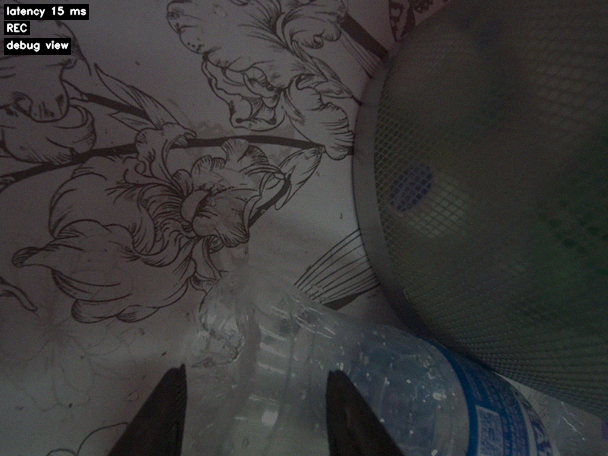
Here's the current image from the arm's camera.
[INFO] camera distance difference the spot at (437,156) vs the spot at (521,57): 2.7cm
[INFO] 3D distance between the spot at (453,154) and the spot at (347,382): 9.5cm
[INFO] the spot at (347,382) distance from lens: 9.1cm
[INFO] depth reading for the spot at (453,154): 13.8cm
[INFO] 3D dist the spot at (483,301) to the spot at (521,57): 8.9cm
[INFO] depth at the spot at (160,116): 13.0cm
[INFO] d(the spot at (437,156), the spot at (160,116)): 12.0cm
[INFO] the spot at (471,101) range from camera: 13.1cm
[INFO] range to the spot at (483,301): 15.0cm
